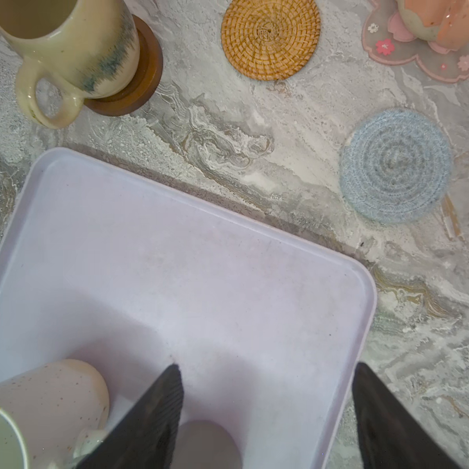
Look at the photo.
- hand lateral shift for the blue disc at (x=397, y=162): right by 5.1 inches
- fingertip-to-wooden disc at (x=269, y=30) distance: 12.4 inches
- in-hand camera vertical offset from the gripper axis to the beige mug at (x=74, y=40): up by 4.7 inches
- fingertip-to-tray at (x=136, y=280) distance: 8.8 inches
